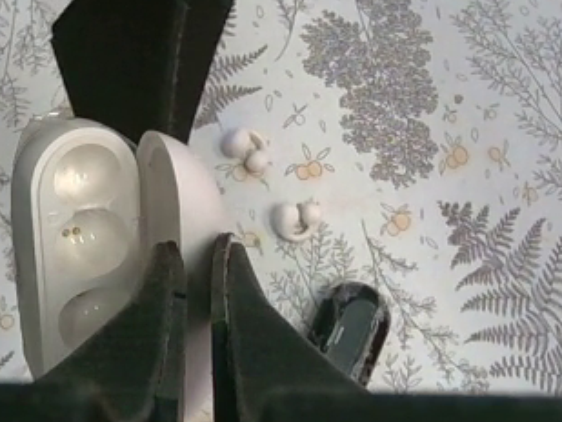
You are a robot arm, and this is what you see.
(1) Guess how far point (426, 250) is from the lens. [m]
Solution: The depth is 0.438m.
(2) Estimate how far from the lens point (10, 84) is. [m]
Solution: It's 0.389m away.
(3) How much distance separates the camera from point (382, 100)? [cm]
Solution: I'd say 45.0cm.
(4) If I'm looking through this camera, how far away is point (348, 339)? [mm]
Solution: Roughly 388mm.
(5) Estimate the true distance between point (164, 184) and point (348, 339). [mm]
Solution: approx 261mm
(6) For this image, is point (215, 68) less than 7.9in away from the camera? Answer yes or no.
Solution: No.
